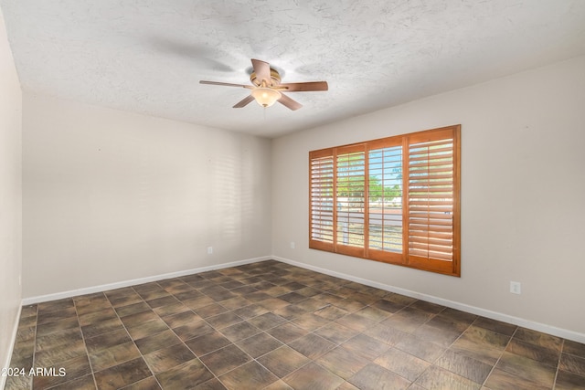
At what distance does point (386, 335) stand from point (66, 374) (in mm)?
2605

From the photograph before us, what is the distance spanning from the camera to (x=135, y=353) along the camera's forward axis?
230cm

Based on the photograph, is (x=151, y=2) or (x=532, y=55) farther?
(x=532, y=55)

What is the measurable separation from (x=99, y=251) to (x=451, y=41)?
471cm

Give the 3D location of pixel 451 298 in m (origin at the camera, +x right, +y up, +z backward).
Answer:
(1.87, -1.22, -3.26)

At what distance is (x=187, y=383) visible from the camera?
6.33 feet

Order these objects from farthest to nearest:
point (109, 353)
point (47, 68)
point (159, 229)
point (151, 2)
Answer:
point (159, 229)
point (47, 68)
point (109, 353)
point (151, 2)

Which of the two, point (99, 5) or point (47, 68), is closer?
point (99, 5)

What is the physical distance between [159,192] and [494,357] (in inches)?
177

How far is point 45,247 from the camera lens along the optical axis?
3438mm

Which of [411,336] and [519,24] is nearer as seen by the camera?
[519,24]

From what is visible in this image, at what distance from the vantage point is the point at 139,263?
416 cm

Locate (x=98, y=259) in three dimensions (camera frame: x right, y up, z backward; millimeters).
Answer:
(-2677, -894, -3811)

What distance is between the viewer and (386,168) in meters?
3.87

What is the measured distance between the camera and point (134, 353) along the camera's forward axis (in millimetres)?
2303

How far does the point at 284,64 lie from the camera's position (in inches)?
102

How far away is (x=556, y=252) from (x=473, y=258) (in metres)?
0.69

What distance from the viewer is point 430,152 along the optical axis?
3408 mm

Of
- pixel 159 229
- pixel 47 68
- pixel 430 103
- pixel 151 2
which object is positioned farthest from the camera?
pixel 159 229

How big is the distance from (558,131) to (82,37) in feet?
13.8

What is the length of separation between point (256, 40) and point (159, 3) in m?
0.71

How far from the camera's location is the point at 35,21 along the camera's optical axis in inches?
78.1

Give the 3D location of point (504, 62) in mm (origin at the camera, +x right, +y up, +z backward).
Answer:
(1961, 1228, -2562)
